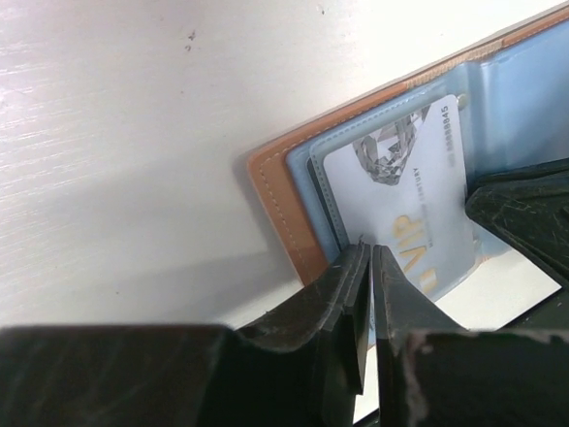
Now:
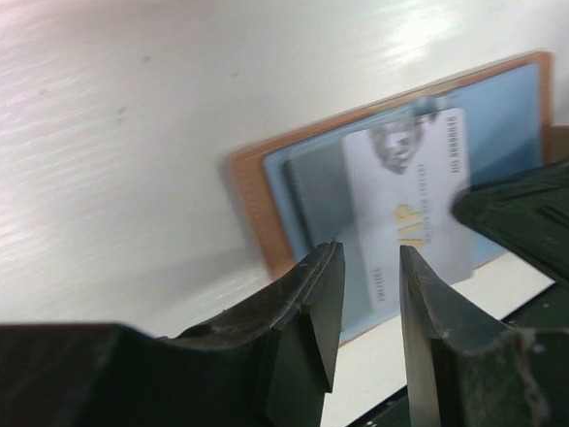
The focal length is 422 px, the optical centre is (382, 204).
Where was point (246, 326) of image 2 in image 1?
on the gripper
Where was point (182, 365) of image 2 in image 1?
on the gripper
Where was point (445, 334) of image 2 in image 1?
on the gripper
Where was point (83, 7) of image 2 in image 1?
out of view
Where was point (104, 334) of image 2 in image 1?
on the gripper
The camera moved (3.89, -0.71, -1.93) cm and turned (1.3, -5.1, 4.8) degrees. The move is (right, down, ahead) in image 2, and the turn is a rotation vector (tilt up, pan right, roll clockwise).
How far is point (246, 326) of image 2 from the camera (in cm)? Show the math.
Same point in image 1: it moves with the camera, so can't triangulate
Depth by eye ≈ 7.5 cm
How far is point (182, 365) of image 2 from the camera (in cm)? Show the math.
Same point in image 1: it moves with the camera, so can't triangulate
Depth by eye ≈ 4.2 cm
